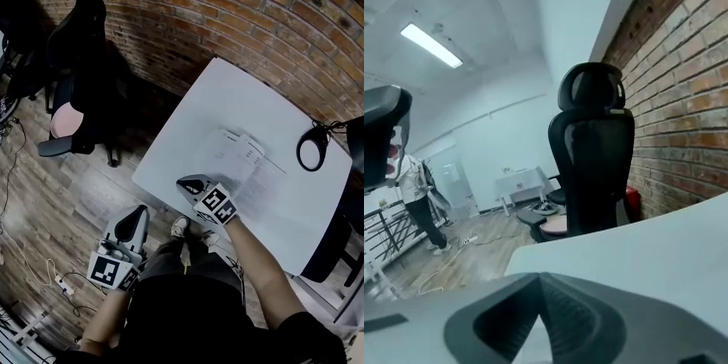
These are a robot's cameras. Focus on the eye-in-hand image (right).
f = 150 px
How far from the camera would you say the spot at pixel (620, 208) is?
Estimated at 61.2 cm.
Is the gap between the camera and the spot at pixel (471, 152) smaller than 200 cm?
No.
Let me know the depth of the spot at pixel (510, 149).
The camera is 308.5 cm from the spot at pixel (510, 149).
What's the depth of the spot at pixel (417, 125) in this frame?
298.3 cm from the camera.
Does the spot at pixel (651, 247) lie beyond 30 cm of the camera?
No.
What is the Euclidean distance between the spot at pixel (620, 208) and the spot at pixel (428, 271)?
That's roughly 239.0 cm.
